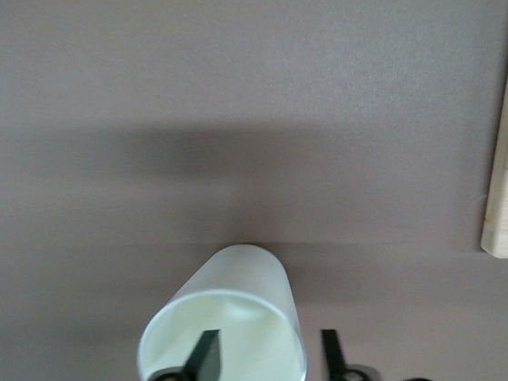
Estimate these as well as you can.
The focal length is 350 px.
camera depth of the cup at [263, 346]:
8.2 inches
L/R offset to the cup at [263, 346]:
left 0.2 inches
